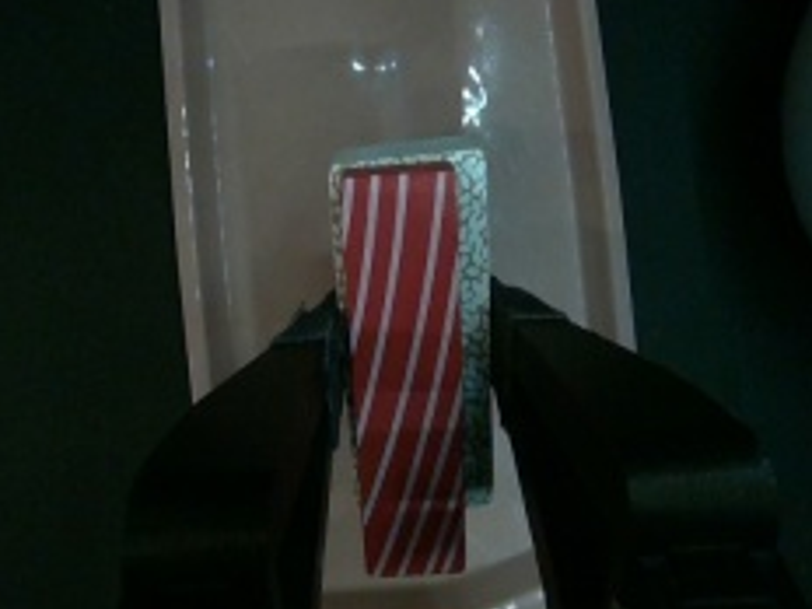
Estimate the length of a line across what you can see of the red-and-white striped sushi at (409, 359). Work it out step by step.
Actual size ≈ 2.9 cm
Edges: (350, 363), (486, 356)
Apparent size = √((486 - 350)² + (363 - 356)²) = 136 px
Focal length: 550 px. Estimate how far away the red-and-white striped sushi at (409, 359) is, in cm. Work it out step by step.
Distance = focal length · actual size / apparent size = 550 · 2.9 / 136 = 11.7 cm
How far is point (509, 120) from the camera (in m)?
0.224
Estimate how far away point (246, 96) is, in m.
0.213
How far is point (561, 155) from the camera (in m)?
0.226
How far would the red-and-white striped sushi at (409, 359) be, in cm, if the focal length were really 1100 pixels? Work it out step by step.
Distance = focal length · actual size / apparent size = 1100 · 2.9 / 136 = 23.5 cm
